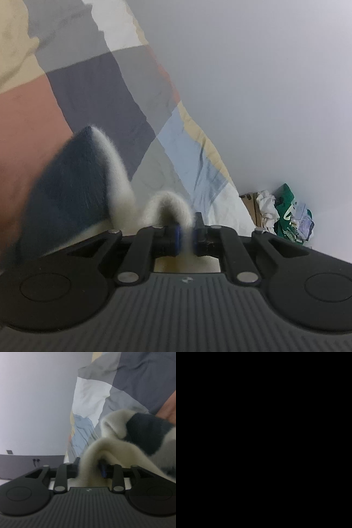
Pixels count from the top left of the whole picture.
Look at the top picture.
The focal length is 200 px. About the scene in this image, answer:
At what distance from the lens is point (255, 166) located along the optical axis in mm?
1198

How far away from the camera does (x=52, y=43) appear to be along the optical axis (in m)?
0.205

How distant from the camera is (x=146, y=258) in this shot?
0.245 feet

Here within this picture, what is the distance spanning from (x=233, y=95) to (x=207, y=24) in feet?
1.296

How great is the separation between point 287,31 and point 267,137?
1.970 ft

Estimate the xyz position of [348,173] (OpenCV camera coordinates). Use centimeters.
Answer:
(116.4, -0.8, 101.0)

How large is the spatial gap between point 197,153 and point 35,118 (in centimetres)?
41.3

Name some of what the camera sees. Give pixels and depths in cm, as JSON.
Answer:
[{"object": "patchwork bedspread", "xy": [102, 89], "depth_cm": 29.0}]

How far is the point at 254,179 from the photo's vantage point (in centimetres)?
126.5

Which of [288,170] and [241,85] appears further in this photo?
[288,170]

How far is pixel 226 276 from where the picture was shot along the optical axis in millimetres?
61

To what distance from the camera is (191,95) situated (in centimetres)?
101.9

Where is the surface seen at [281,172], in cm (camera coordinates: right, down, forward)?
(67.2, -2.3, 117.5)

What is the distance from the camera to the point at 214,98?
3.280ft

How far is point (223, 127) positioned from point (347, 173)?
3.037 feet

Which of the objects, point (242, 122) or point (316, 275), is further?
point (242, 122)

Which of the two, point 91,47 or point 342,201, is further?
point 342,201

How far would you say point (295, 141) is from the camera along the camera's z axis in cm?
101.6
